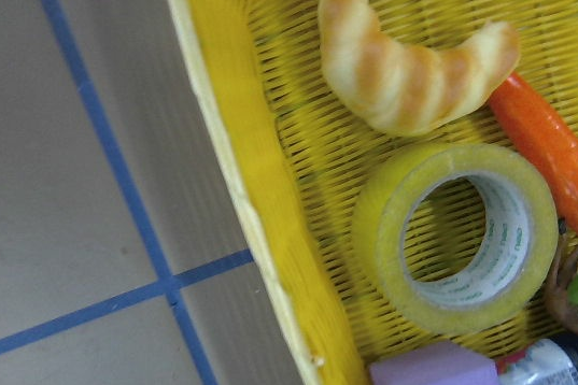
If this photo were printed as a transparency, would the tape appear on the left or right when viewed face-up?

right

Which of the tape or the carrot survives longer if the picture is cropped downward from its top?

the tape

